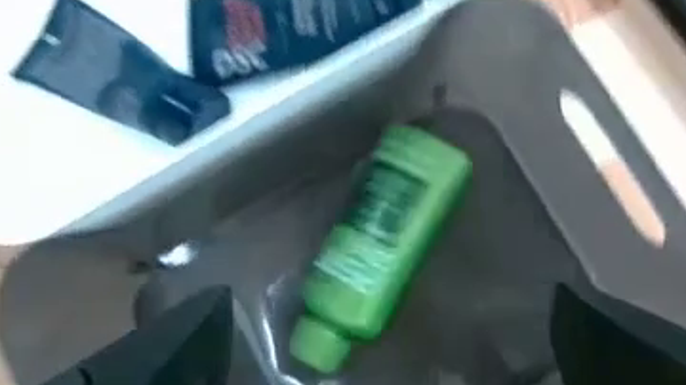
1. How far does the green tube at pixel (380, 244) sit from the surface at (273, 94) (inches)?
2.9in
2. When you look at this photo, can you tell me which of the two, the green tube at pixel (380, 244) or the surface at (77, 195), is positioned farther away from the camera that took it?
the surface at (77, 195)
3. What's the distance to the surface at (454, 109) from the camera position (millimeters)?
270mm
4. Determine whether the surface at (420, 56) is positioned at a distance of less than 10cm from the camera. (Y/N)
N
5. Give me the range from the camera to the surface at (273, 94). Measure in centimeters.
19.5cm
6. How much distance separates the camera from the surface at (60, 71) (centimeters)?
27.2cm
